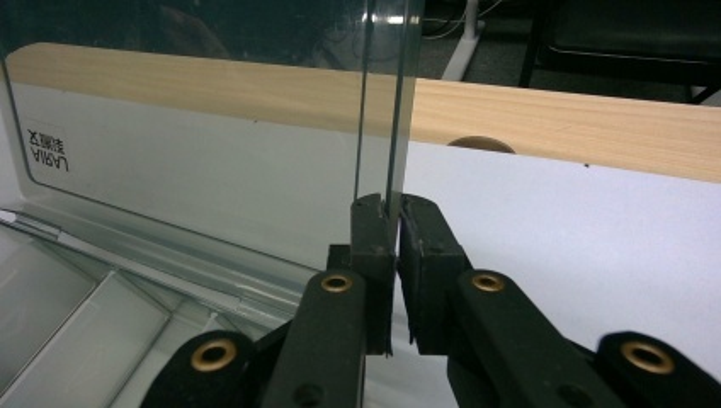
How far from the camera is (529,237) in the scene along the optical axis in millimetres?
168

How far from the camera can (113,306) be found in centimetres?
13.8

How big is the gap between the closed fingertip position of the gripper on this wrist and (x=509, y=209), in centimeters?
9.1

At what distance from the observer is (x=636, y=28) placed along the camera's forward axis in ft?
2.188

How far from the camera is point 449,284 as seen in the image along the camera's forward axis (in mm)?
77

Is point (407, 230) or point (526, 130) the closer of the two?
point (407, 230)

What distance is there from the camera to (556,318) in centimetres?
14.4

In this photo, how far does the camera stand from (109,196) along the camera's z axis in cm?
17.0

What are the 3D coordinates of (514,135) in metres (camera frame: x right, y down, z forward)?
(0.103, -0.045, 0.245)

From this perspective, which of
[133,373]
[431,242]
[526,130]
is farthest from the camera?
[526,130]

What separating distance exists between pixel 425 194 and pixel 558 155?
101mm

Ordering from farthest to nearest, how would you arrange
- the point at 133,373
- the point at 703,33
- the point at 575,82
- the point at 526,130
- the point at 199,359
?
1. the point at 575,82
2. the point at 703,33
3. the point at 526,130
4. the point at 133,373
5. the point at 199,359

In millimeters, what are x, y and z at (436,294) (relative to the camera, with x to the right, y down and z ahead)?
(16, 20, 79)

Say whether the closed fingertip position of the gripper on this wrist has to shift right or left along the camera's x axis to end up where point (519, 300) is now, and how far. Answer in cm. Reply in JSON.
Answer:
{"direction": "right", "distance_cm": 2.0}

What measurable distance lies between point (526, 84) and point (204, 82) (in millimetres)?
826

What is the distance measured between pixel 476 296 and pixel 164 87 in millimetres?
138

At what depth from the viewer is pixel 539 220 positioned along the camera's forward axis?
172 millimetres

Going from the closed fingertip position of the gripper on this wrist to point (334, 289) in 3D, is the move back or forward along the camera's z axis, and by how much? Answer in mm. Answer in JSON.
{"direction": "back", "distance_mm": 42}

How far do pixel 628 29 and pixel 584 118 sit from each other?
0.599m

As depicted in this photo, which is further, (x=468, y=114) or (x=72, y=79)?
(x=468, y=114)

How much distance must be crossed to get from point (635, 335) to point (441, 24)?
1.741 m

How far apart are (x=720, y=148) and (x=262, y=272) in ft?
0.877

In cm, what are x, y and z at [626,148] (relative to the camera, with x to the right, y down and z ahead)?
(16.4, -3.4, 22.6)

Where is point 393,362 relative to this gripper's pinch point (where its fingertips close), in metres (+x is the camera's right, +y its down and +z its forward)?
(0.004, 0.055, 0.030)

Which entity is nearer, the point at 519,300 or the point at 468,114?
the point at 519,300

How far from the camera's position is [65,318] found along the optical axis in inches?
6.69

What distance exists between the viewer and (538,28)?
0.756m
